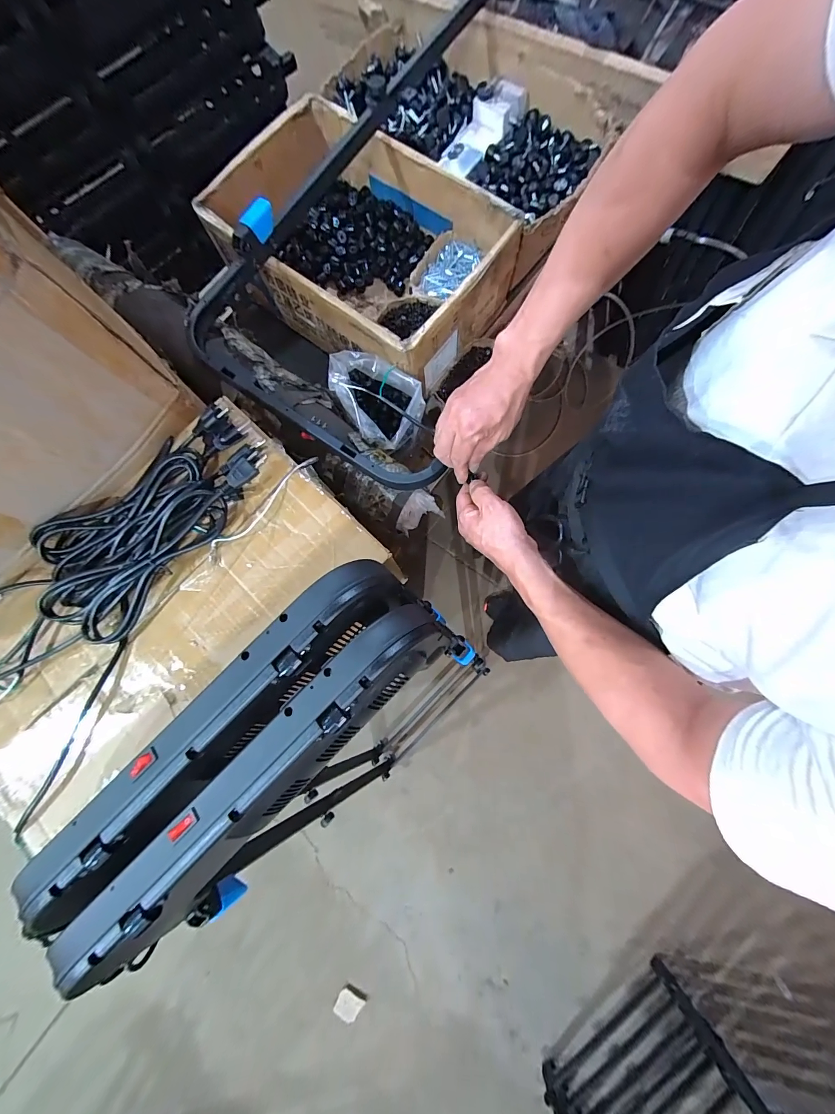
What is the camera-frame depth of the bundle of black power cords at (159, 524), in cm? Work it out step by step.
Edges: (40, 619), (250, 444)
True span parallel to the image plane ~ 34.8 cm
Span in the image = sqrt((250 - 40)**2 + (619 - 444)**2) = 273 px
Focal length ~ 370 px
Depth = focal length * true span / span in the image = 370 * 34.8 / 273 = 47.2 cm
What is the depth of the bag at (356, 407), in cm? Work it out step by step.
Edges: (376, 356), (377, 447)
True span parallel to the image plane ~ 16.6 cm
Span in the image = sqrt((377 - 376)**2 + (447 - 356)**2) = 91 px
Depth = focal length * true span / span in the image = 370 * 16.6 / 91 = 67.5 cm
